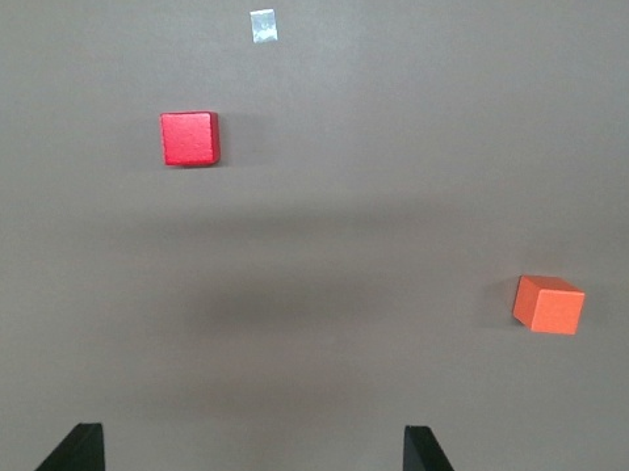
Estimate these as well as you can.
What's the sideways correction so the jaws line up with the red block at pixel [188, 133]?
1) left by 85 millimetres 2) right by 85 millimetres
1
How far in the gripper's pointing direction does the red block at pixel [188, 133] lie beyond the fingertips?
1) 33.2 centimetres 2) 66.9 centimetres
1
